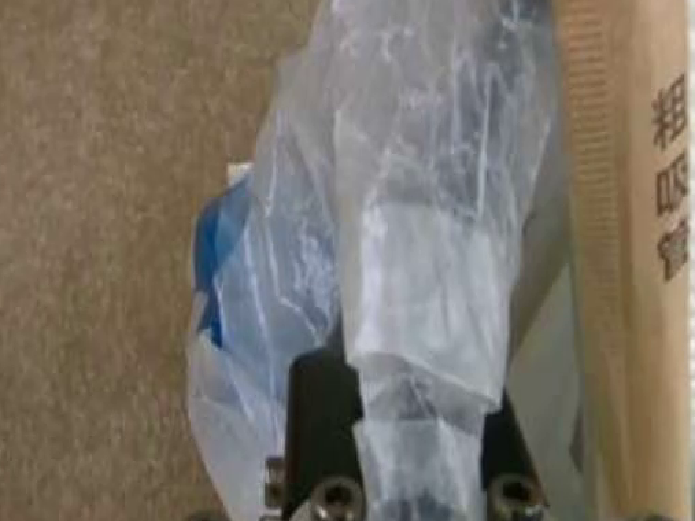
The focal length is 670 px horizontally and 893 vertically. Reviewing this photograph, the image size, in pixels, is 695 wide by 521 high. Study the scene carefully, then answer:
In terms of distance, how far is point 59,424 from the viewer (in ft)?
1.170

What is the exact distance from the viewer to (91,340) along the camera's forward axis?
377mm

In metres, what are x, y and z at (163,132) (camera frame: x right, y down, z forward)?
(-0.119, -0.062, 0.435)

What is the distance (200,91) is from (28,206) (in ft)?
0.408

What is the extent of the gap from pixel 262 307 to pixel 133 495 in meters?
0.236

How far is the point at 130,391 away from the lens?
373 millimetres

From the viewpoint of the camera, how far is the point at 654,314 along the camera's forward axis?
0.116 meters

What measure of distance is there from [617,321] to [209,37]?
0.398 metres

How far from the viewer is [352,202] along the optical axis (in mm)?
117

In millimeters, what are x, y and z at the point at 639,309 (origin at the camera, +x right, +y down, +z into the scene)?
(50, 6, 117)

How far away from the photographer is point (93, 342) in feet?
1.237

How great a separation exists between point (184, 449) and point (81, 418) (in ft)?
0.190

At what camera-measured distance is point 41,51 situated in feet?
1.428

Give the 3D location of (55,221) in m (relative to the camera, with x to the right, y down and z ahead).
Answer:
(-0.175, -0.017, 0.397)

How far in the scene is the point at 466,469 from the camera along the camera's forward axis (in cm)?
10.3

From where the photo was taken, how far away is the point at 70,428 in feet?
1.172
